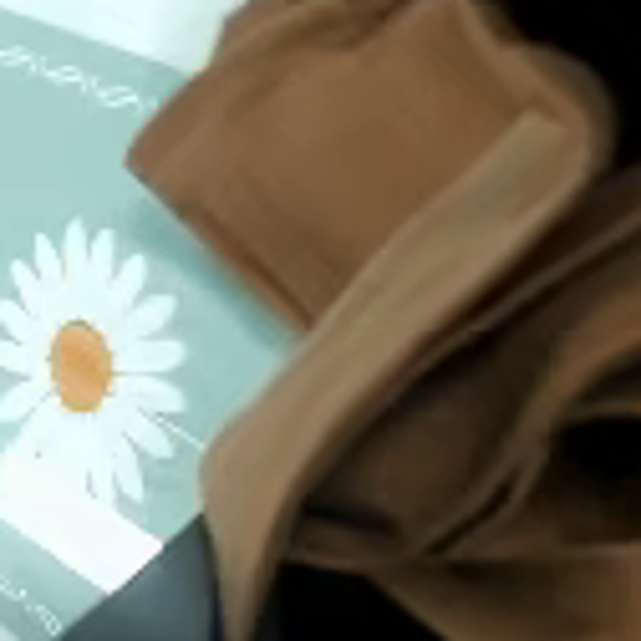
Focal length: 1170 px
From the camera's viewpoint, the closer of the point at (200, 567) and the point at (104, 211) is the point at (200, 567).
By my estimate, the point at (12, 404) is 54 centimeters from the camera.
Straight-line distance, the point at (12, 404) to the point at (104, 211): 11 centimeters.
In this image, the depth of the point at (200, 22) is roughly 46 centimeters.
From where the picture was taken, the point at (200, 373) is about 47 centimeters away.
